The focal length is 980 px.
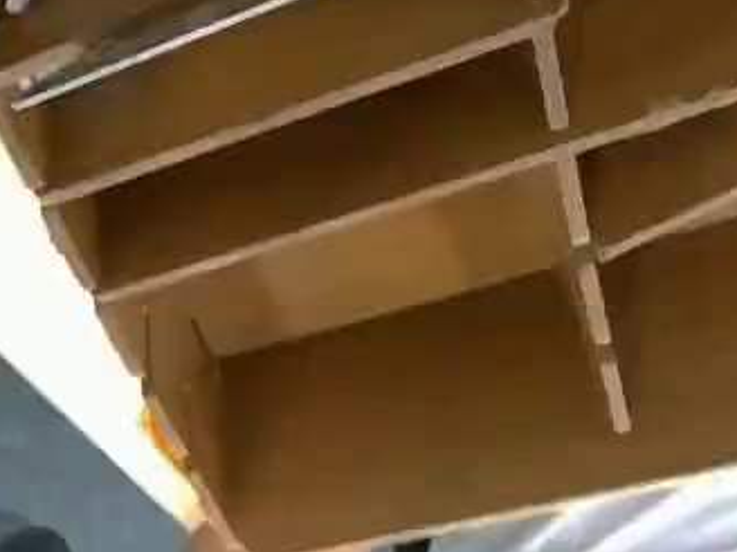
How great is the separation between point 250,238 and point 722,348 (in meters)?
0.117

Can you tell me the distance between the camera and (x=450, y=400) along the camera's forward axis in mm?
254

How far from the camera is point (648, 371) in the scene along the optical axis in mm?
248

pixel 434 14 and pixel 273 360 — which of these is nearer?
pixel 434 14

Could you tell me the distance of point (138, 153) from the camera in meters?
0.191

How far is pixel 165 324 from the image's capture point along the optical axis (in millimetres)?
242

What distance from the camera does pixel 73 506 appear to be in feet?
7.199

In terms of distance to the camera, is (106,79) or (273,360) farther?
(273,360)

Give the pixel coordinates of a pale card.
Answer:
[194, 28]

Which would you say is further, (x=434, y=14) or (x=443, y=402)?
(x=443, y=402)

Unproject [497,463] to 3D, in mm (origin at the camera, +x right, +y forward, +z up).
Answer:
(30, 242, -46)

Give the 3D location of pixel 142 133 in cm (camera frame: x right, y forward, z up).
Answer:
(-4.5, 19.3, 2.9)

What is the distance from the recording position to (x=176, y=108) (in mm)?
195

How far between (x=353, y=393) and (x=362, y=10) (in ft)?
0.344

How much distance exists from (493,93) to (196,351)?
103 mm

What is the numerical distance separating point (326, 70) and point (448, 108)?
0.031 meters

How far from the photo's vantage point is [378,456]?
0.818ft

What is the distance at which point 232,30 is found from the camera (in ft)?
0.662
